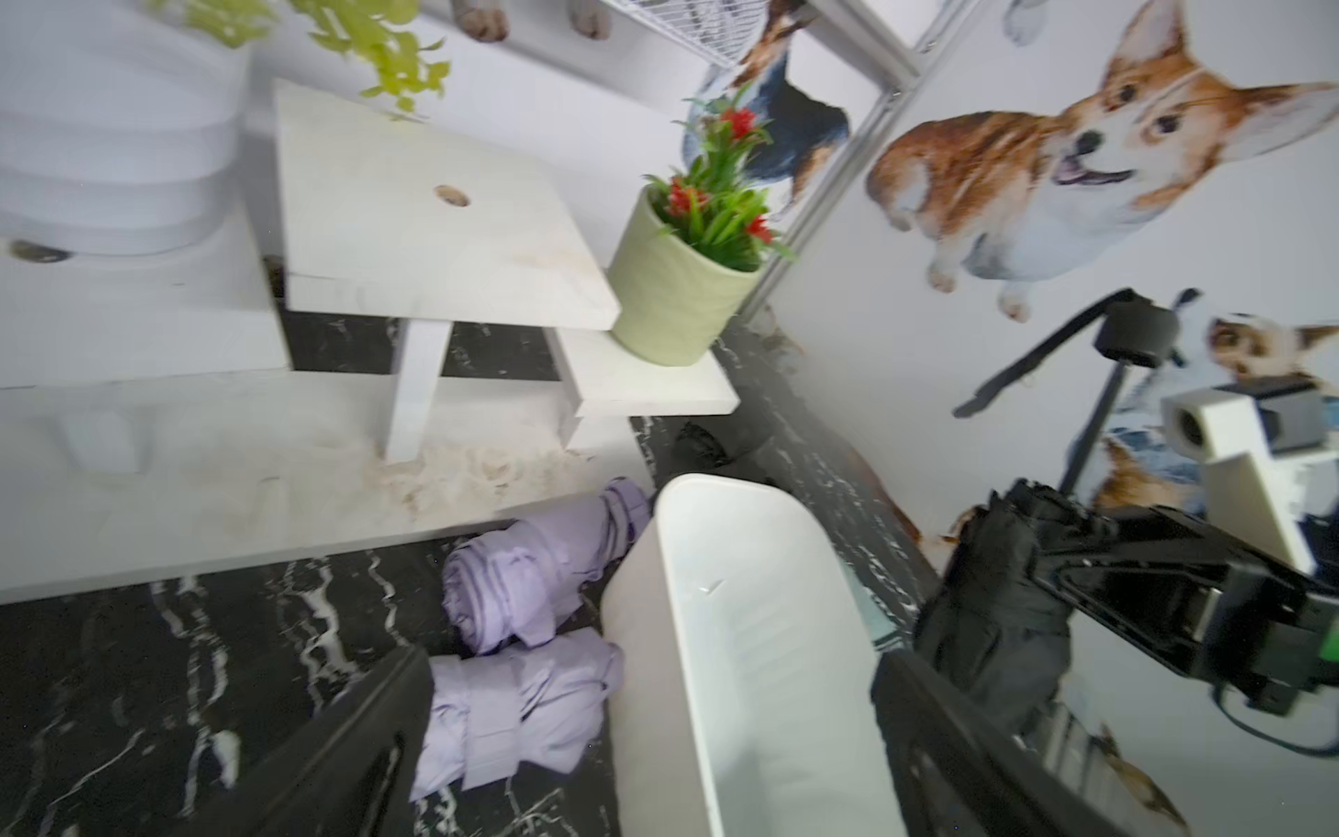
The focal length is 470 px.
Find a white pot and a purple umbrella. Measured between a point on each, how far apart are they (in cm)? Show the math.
White pot: pixel (123, 91), depth ≈ 16.5 cm
Purple umbrella: pixel (513, 577), depth ≈ 32.0 cm
Offset across the image ≈ 23.2 cm
Depth offset = 32.0 - 16.5 = 15.5 cm
Total distance = √(offset across the image² + depth offset²) = √(23.2² + 15.5²) = 27.9 cm
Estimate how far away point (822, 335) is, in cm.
82.7
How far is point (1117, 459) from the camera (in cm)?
56.4
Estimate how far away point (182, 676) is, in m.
0.256
